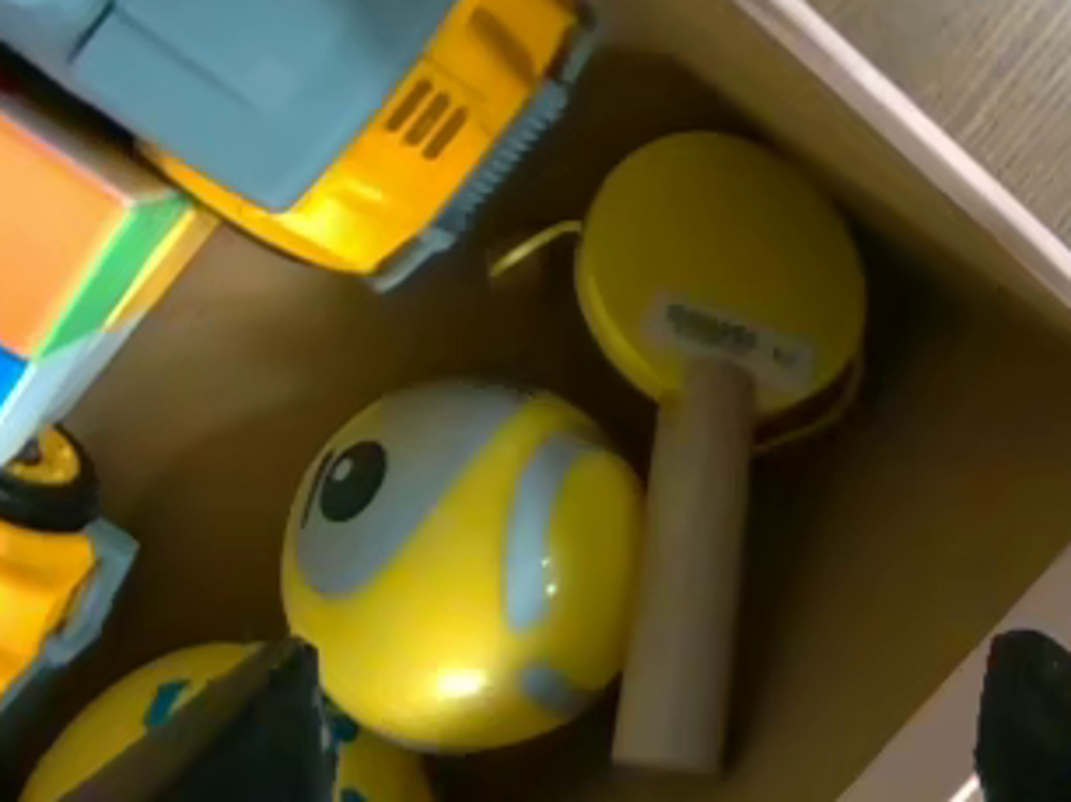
Tell me how wide the yellow ball at [463, 520] is.
A) 2.6 cm B) 1.3 cm C) 5.1 cm
=> C
